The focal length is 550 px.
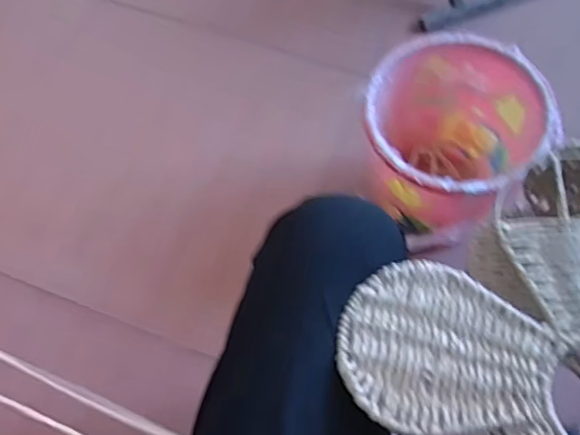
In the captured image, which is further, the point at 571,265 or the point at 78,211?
the point at 78,211

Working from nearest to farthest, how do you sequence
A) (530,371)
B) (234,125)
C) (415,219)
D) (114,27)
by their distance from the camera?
(530,371), (415,219), (234,125), (114,27)

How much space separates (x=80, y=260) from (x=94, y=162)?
7.26 inches

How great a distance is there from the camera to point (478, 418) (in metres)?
0.347

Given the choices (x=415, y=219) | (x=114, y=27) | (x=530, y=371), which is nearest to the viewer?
(x=530, y=371)

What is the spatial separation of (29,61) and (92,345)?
0.580m

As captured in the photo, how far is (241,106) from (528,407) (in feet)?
2.569

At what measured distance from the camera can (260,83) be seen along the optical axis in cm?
103.2

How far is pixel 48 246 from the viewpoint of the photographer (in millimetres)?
989

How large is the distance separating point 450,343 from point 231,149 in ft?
2.288

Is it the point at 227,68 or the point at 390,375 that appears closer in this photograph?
the point at 390,375

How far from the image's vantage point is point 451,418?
0.348 meters

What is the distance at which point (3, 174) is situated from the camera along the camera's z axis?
1.035 m

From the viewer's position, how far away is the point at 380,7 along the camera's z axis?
1.085 m

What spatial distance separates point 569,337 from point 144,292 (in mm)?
763

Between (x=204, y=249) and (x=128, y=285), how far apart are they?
0.146m

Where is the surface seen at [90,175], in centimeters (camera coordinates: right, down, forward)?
(-36.6, -7.7, 102.4)

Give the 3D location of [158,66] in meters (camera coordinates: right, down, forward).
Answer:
(-0.254, -0.292, 1.072)

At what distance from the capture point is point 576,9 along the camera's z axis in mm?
1156

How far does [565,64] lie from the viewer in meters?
1.190

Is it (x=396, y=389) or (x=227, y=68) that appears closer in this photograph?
(x=396, y=389)

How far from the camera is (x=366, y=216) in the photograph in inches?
16.05

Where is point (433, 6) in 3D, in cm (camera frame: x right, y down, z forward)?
(28.1, -41.2, 105.4)
